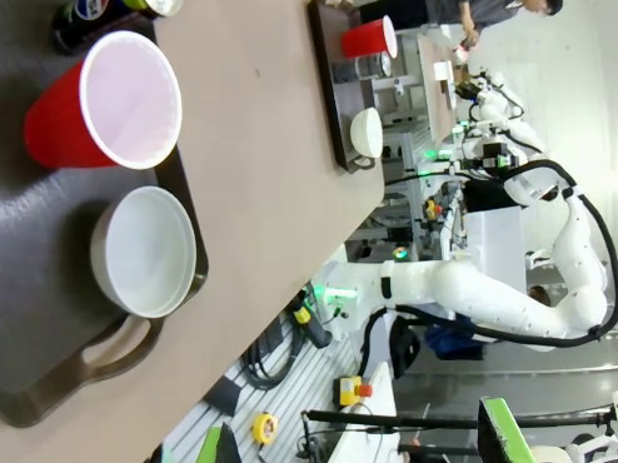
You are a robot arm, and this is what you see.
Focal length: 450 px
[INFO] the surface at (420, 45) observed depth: 2.266 m
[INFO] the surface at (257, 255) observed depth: 0.638 m
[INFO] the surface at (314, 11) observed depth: 0.841 m
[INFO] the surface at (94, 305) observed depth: 0.373 m
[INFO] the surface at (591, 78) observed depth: 4.058 m
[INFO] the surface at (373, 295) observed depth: 1.132 m
